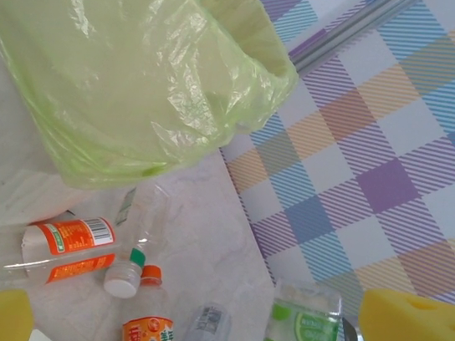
Input: To get the barcode near (101,233) onto the yellow-green bag near (140,76), is the required image direction down or up?
Output: up
Input: From where the camera sits, is the yellow-green bag near (140,76) closer or farther than the orange label near (148,336)?
Output: closer
Input: To narrow the gripper's gap from the orange label near (148,336), is a move to the left or to the right needed?
Output: left
Input: Is the barcode near (101,233) placed to the left of the hand? Reply YES or NO.
Output: YES
Input: What is the depth of the barcode near (101,233) relative to the yellow-green bag near (140,76), as seen from the camera: farther or closer?
Output: farther
Input: Is moving left what the yellow-green bag near (140,76) must do to come in line with the stationary gripper? Reply YES or NO.
Output: NO
Input: Up or down in the image: which way must the barcode near (101,233) move to reach the orange label near (148,336)?
Output: down
